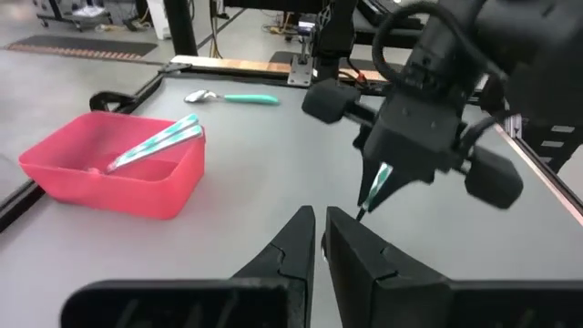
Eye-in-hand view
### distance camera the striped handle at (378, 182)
Approximately 0.278 meters

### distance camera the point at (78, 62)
Approximately 2.945 meters

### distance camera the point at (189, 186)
Approximately 0.379 meters

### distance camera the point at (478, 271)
Approximately 0.326 meters

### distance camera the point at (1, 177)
Approximately 1.652 meters

